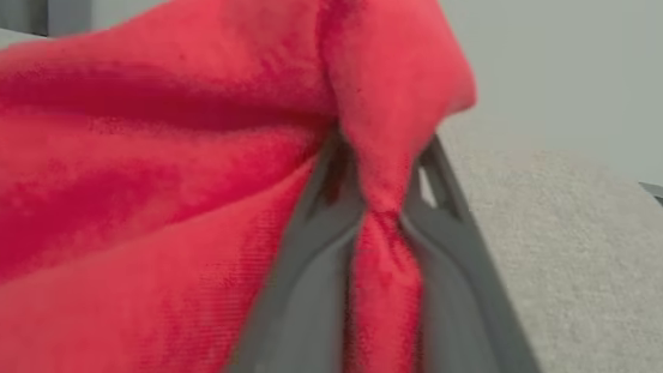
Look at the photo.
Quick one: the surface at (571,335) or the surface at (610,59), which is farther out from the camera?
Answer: Of the surface at (610,59) and the surface at (571,335), the more distant from the viewpoint is the surface at (610,59).
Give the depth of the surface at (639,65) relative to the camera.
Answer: The surface at (639,65) lies at roughly 63.4 cm from the camera.
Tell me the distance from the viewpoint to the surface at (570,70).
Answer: The surface at (570,70) lies at roughly 64.2 cm from the camera.
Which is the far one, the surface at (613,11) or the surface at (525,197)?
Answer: Of the surface at (613,11) and the surface at (525,197), the more distant from the viewpoint is the surface at (613,11).
